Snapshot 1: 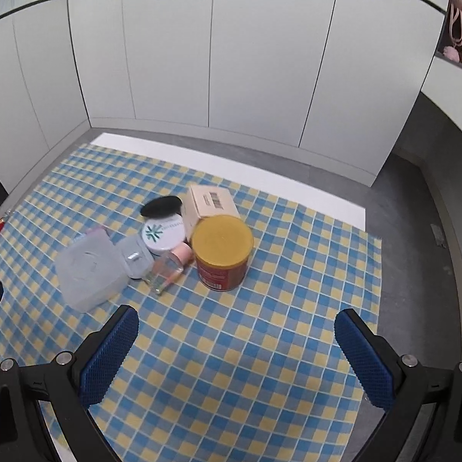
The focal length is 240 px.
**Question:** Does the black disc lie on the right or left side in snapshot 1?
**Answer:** left

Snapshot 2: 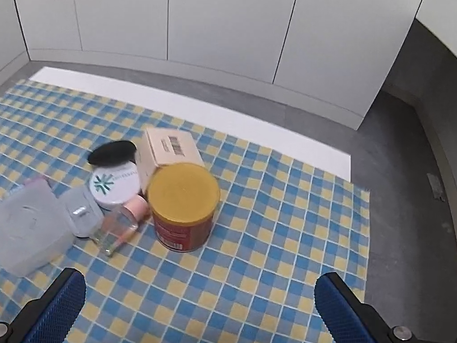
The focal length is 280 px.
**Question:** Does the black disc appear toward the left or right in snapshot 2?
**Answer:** left

